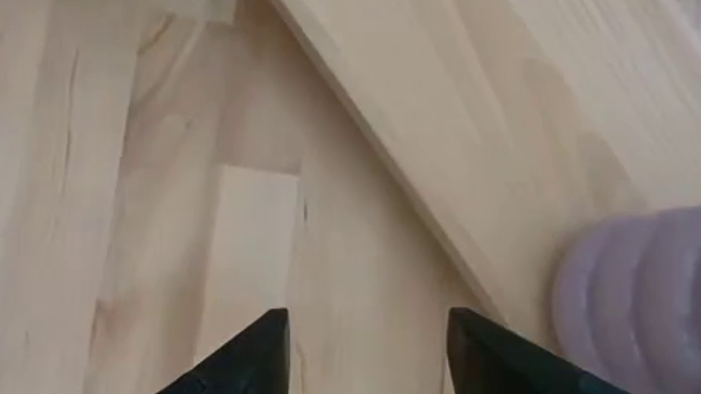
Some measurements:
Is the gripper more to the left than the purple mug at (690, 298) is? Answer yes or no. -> Yes
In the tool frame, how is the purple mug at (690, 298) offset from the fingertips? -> 11.0 cm to the right; 2.0 cm down; 5.2 cm forward
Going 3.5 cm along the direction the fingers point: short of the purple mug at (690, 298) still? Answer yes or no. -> Yes
